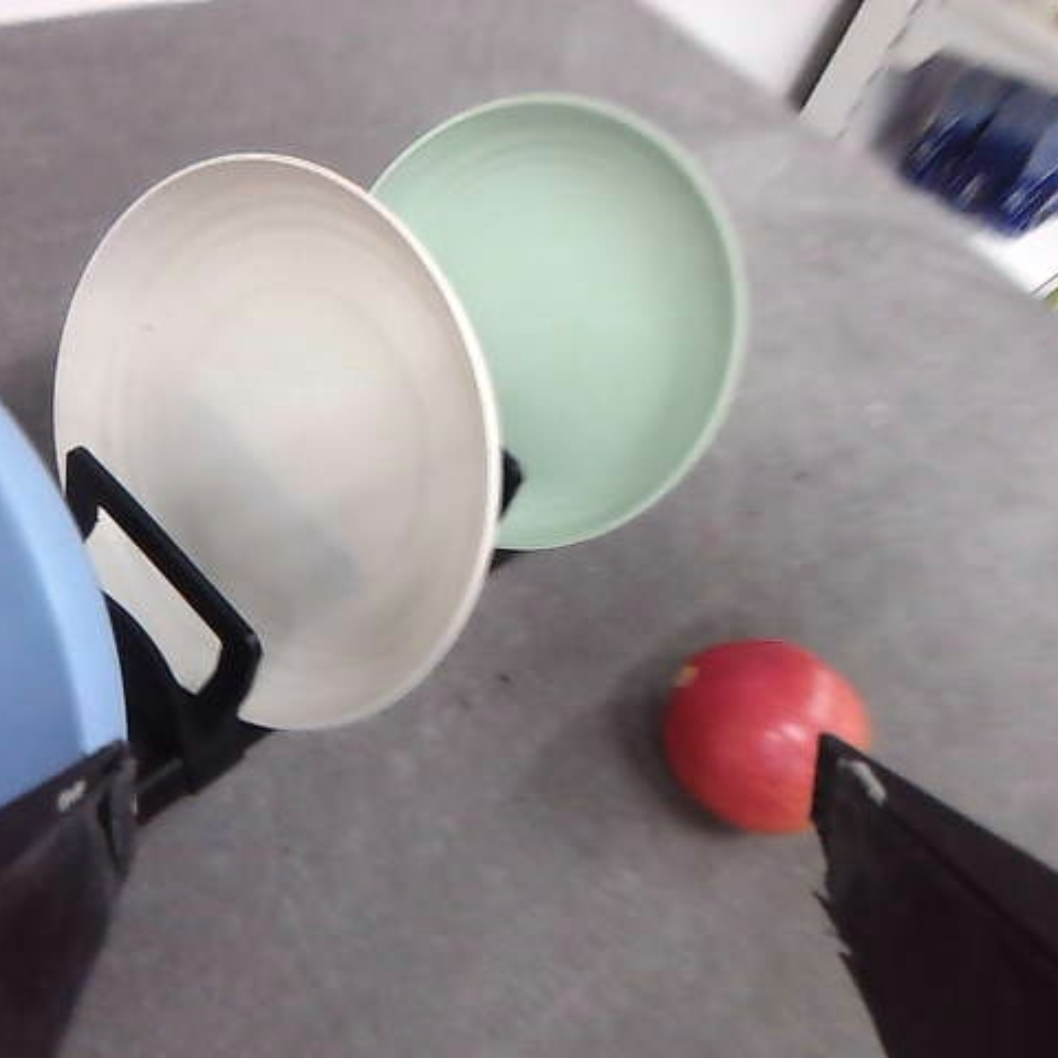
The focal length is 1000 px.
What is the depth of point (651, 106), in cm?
90.8
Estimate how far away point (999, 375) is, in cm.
76.8
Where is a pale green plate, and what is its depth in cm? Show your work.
Pixel: (583, 243)
Edge pixels: (512, 100), (654, 499)
Size in the image = sqrt((654 - 512)^2 + (499 - 100)^2) = 424 px
Real size: about 19.4 cm
Distance from the camera = focal length * real size / size in the image = 1000 * 19.4 / 424 = 45.8 cm
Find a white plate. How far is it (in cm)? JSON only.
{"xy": [274, 373], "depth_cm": 40.3}
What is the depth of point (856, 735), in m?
0.44
